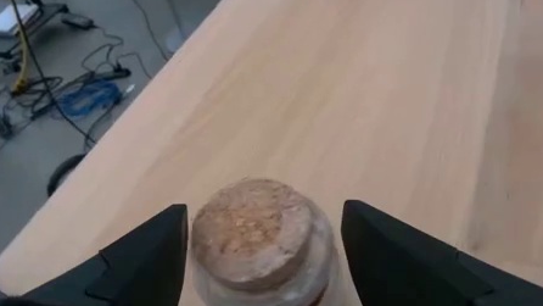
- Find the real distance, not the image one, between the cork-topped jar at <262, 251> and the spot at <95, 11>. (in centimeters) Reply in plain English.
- In the real scene, the cork-topped jar at <262, 251> and the spot at <95, 11> are separated by 305.6 cm, point to point.
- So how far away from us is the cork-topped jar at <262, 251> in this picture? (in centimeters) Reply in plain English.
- The distance from the camera to the cork-topped jar at <262, 251> is 8.6 cm.
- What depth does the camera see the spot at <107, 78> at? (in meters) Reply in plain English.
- The spot at <107, 78> has a depth from the camera of 2.043 m.
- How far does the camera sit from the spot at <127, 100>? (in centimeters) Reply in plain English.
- From where the picture was taken, the spot at <127, 100> is about 186.6 cm away.
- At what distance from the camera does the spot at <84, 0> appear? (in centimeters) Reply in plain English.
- In camera coordinates, the spot at <84, 0> has a depth of 284.2 cm.
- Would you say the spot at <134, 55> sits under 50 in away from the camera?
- no
